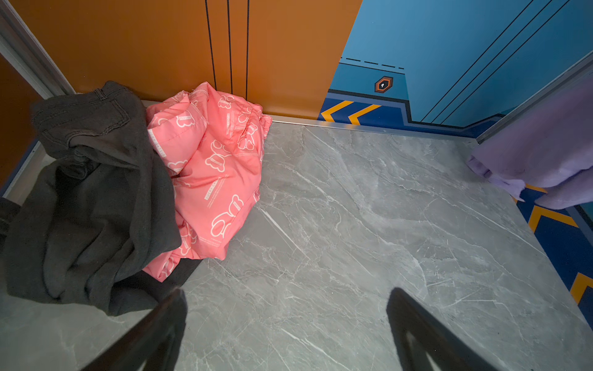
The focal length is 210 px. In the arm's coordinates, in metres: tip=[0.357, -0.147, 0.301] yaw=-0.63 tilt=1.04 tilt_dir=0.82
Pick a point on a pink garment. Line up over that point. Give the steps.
Pink garment: pixel (208, 129)
Going straight down, the gripper lands at: (251, 316)
Error right in the picture: about -0.106 m
Error up in the picture: about 0.271 m
Picture right, in the arm's axes = (cos(yaw), sin(yaw)) = (cos(-0.63), sin(-0.63)) = (0.808, -0.589)
Picture up, in the arm's axes = (-sin(yaw), cos(yaw)) = (0.589, 0.808)
Move = error right * picture right + error up * picture up = -0.106 * (0.808, -0.589) + 0.271 * (0.589, 0.808) = (0.074, 0.281) m
Target = tip + move = (0.357, -0.147) + (0.074, 0.281) = (0.431, 0.134) m
Length of the move = sqrt(0.074^2 + 0.281^2) = 0.291 m
Lined up already (within 0.02 m)? 0.291 >= 0.02, so no
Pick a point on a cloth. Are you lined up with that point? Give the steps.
Cloth: pixel (93, 224)
Going straight down, the gripper lands at: (251, 316)
Error right in the picture: about -0.217 m
Error up in the picture: about 0.094 m
Picture right, in the arm's axes = (cos(yaw), sin(yaw)) = (cos(-0.63), sin(-0.63)) = (0.808, -0.589)
Picture up, in the arm's axes = (-sin(yaw), cos(yaw)) = (0.589, 0.808)
Move = error right * picture right + error up * picture up = -0.217 * (0.808, -0.589) + 0.094 * (0.589, 0.808) = (-0.120, 0.204) m
Target = tip + move = (0.357, -0.147) + (-0.120, 0.204) = (0.237, 0.057) m
Length of the move = sqrt((-0.120)^2 + 0.204^2) = 0.237 m
Lined up (within 0.02 m)? 0.237 >= 0.02, so no
